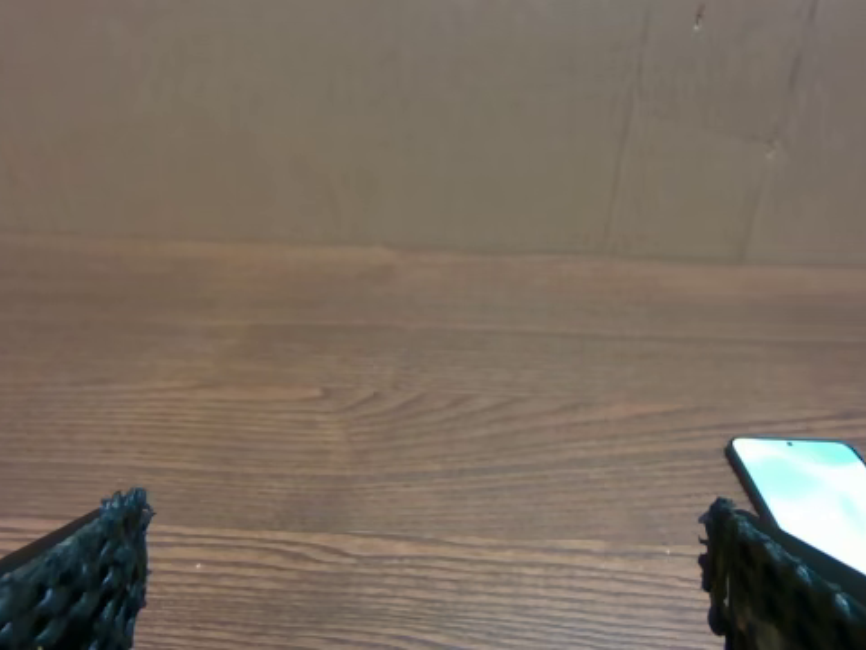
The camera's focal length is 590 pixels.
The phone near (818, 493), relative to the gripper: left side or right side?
Right
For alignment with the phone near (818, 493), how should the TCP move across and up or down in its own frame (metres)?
Right 0.21 metres and down 0.15 metres
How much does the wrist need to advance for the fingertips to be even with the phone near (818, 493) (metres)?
0.18 metres
